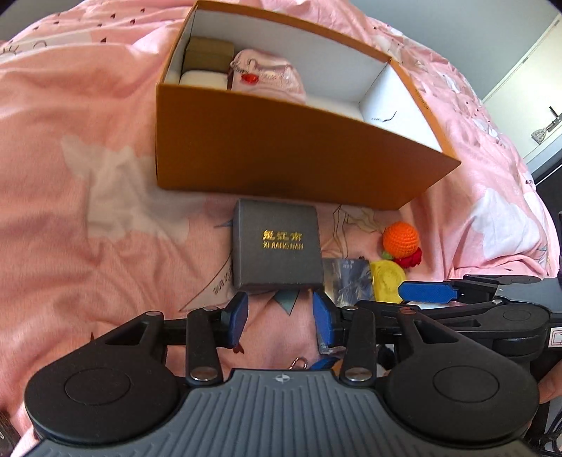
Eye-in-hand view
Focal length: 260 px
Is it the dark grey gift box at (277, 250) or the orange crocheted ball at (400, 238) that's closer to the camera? the dark grey gift box
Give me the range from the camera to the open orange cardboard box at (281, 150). ~7.8 in
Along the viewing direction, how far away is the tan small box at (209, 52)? ~9.8 in
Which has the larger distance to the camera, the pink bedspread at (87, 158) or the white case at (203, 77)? the white case
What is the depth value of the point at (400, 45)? ~25.5 in
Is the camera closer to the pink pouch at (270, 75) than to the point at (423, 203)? yes
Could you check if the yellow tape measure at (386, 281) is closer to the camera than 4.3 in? no
